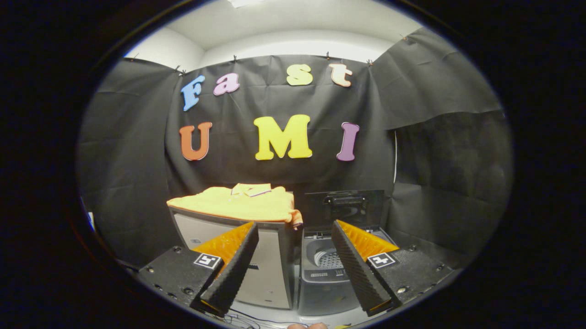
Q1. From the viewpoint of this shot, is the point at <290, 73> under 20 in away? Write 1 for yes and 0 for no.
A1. 0

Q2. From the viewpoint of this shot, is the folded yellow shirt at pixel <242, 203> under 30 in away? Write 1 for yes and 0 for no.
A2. 1

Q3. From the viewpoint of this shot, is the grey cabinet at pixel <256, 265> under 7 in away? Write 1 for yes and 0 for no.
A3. 0

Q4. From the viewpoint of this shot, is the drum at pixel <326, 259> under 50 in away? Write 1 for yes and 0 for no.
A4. 1

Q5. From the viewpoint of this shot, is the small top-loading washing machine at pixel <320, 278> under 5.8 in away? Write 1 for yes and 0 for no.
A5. 0

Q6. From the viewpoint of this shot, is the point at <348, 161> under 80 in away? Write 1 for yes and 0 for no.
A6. 1

